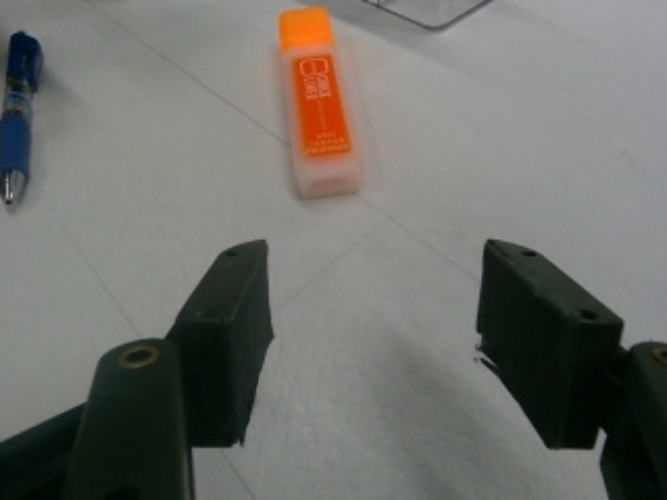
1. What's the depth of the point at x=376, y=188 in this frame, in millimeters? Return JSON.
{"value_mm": 178}
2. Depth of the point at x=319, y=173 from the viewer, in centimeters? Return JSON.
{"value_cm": 16.8}
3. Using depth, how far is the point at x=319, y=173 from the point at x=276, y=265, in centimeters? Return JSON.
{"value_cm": 3.8}
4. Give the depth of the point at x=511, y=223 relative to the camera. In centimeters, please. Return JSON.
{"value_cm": 16.3}
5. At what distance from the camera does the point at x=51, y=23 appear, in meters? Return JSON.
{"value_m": 0.287}
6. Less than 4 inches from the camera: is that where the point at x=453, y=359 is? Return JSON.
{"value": false}
